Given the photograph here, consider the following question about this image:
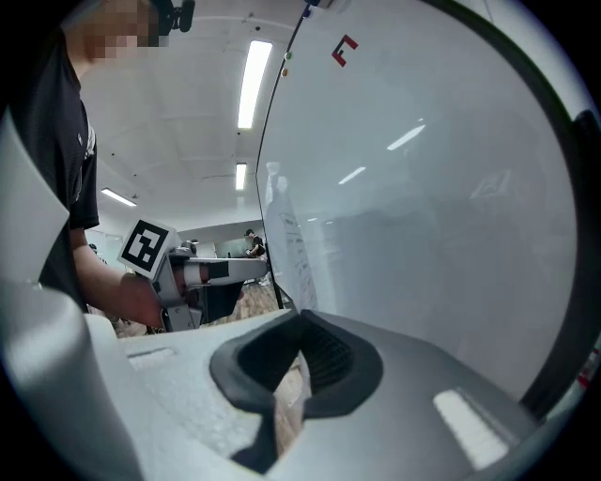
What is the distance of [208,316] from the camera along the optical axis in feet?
0.561

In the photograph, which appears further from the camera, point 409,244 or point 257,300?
point 257,300

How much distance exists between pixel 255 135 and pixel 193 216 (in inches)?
115.94

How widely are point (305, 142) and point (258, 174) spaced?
0.798 m

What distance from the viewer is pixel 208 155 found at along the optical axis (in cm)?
295.1

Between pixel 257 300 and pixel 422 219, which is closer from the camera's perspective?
pixel 422 219

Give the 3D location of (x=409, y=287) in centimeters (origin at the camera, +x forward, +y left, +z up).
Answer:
(13.5, -12.5, -5.6)

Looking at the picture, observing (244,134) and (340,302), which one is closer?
(340,302)

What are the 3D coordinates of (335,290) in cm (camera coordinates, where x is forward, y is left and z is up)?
(28.0, -7.1, -10.6)

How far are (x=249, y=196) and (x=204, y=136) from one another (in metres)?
2.355

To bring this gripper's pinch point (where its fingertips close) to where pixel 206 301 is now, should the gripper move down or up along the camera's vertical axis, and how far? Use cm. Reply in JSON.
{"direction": "down", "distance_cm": 3.7}

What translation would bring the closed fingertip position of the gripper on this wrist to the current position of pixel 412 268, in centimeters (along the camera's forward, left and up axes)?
(2.4, -12.9, 2.2)

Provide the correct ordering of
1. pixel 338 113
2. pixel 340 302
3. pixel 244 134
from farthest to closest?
pixel 244 134, pixel 340 302, pixel 338 113

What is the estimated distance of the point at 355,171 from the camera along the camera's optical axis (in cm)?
18.3

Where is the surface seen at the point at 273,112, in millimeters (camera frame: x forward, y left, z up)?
(455, 112, 517)

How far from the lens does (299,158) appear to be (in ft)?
1.105

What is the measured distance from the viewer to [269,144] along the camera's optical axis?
1.882 ft

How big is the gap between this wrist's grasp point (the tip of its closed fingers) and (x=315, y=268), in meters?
0.248

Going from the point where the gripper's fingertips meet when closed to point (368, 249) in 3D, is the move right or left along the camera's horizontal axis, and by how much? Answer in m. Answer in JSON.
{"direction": "right", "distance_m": 0.101}

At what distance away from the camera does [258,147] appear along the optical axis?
3213mm

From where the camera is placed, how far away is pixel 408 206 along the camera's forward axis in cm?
12.5

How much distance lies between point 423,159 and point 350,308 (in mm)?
252

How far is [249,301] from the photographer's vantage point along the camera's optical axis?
3055mm

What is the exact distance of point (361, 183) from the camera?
0.179m

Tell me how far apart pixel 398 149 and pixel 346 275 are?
20.1 centimetres

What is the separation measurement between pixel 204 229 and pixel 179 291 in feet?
16.328

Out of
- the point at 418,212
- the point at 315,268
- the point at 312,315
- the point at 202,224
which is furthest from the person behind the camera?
the point at 202,224
